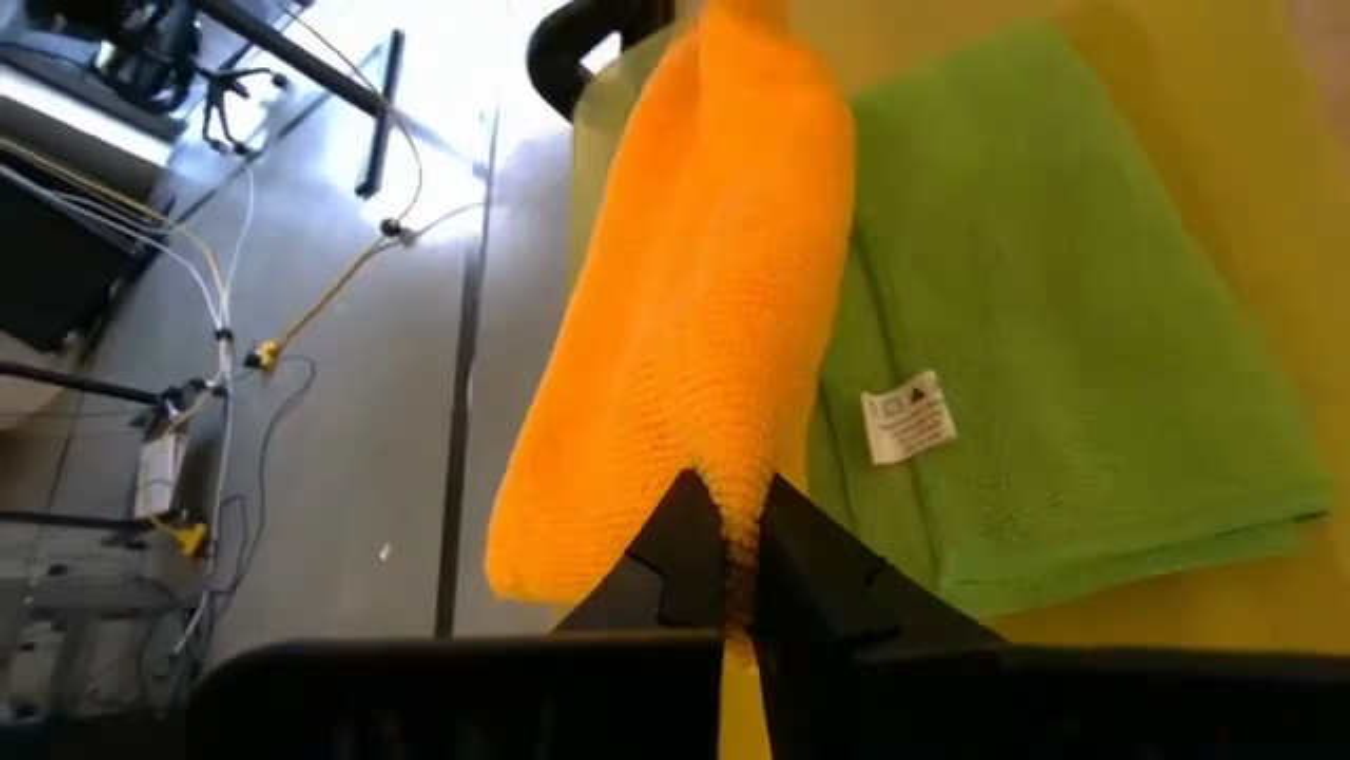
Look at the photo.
the white care label seen at 908,414 vs the green towel seen at 1127,471 farther: The white care label
the white care label seen at 908,414 width estimate: 22 millimetres
